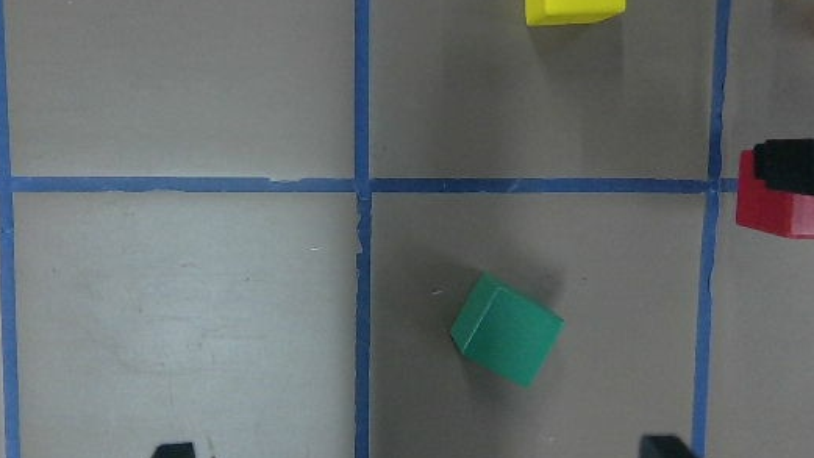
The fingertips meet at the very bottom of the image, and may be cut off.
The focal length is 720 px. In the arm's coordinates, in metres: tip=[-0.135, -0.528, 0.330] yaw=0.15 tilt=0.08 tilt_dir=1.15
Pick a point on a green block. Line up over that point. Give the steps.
Green block: pixel (502, 332)
Spot straight below the gripper: (357, 257)
Offset right in the image: about 0.087 m
Offset up in the image: about -0.044 m
Image right, in the arm's axes = (cos(yaw), sin(yaw)) = (cos(0.15), sin(0.15)) = (0.989, 0.149)
Image up, in the arm's axes = (-sin(yaw), cos(yaw)) = (-0.149, 0.989)
Move = offset right * image right + offset up * image up = 0.087 * (0.989, 0.149) + (-0.044) * (-0.149, 0.989) = (0.093, -0.031) m
Goal = tip + move = (-0.135, -0.528) + (0.093, -0.031) = (-0.042, -0.559) m
Length of the move = sqrt(0.093^2 + (-0.031)^2) = 0.098 m
Lined up already (within 0.02 m)? 0.098 >= 0.02, so no
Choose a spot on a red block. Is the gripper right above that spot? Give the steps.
Red block: pixel (786, 214)
Spot straight below the gripper: (357, 257)
Offset right in the image: about 0.243 m
Offset up in the image: about 0.029 m
Image right, in the arm's axes = (cos(yaw), sin(yaw)) = (cos(0.15), sin(0.15)) = (0.989, 0.149)
Image up, in the arm's axes = (-sin(yaw), cos(yaw)) = (-0.149, 0.989)
Move = offset right * image right + offset up * image up = 0.243 * (0.989, 0.149) + 0.029 * (-0.149, 0.989) = (0.236, 0.065) m
Goal = tip + move = (-0.135, -0.528) + (0.236, 0.065) = (0.101, -0.463) m
Length of the move = sqrt(0.236^2 + 0.065^2) = 0.245 m
Lined up (within 0.02 m)? 0.245 >= 0.02, so no
